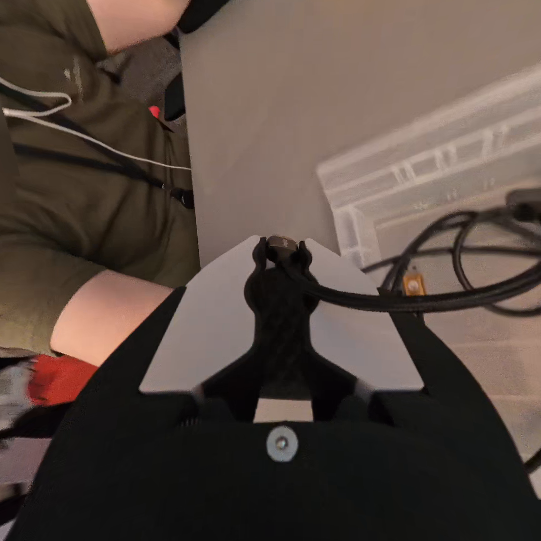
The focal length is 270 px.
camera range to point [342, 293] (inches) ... 3
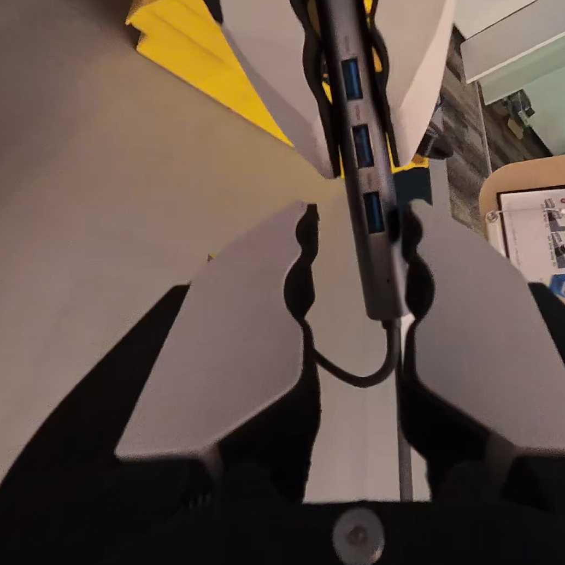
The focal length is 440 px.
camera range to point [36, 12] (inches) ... 13
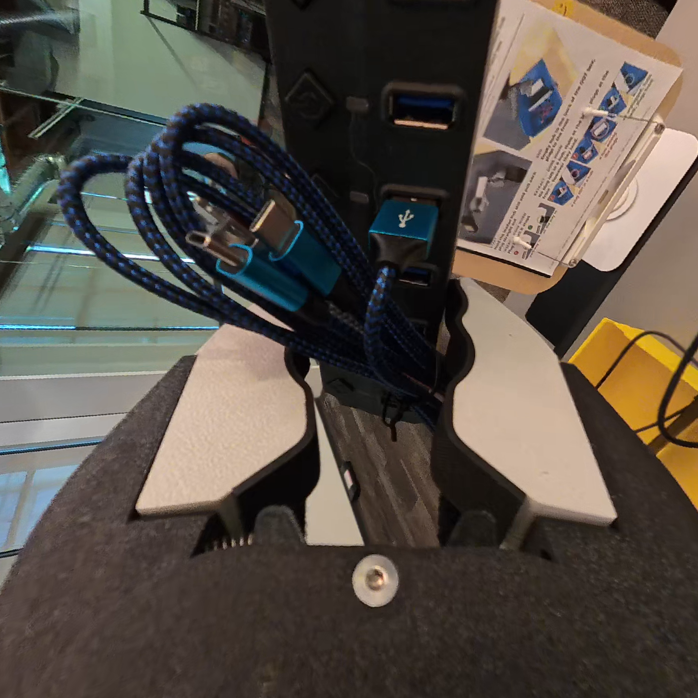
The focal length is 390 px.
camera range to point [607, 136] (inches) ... 17
